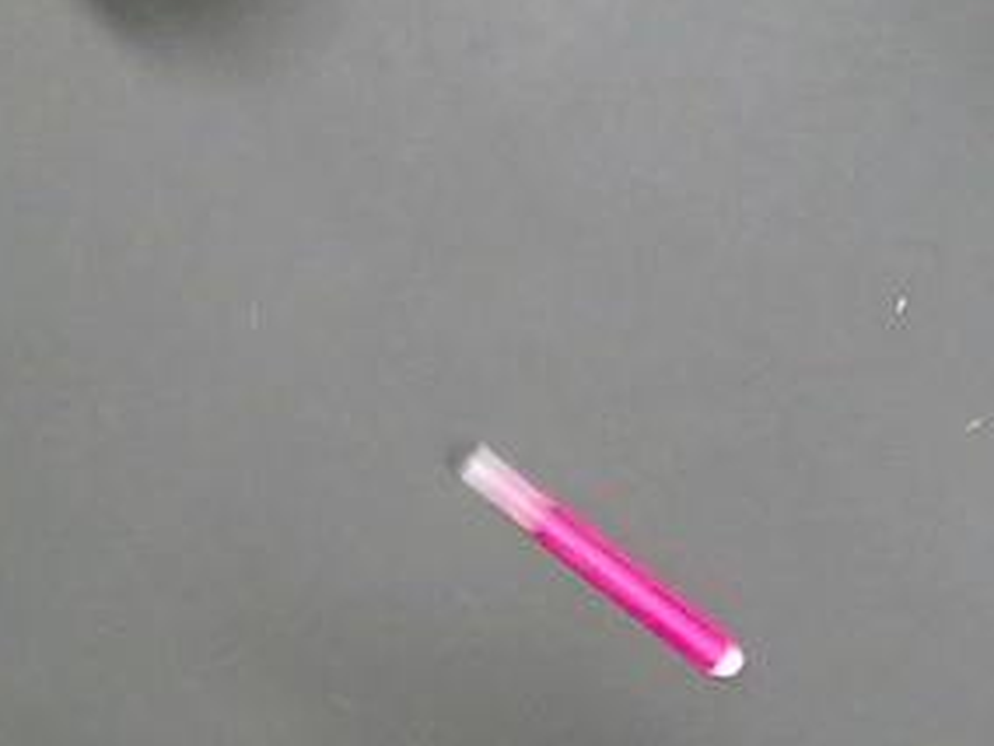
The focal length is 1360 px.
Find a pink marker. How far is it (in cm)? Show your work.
Position in the image: (491, 474)
Edges: (466, 457), (737, 669)
Apparent span = √((737 − 466)² + (669 − 457)²) = 344 px
Physical span ≈ 13.7 cm
Distance from the camera = focal length × physical span / apparent span = 1360 × 13.7 / 344 = 54.2 cm
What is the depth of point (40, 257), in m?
0.52
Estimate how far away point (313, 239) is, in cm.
51.6
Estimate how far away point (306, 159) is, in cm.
51.0
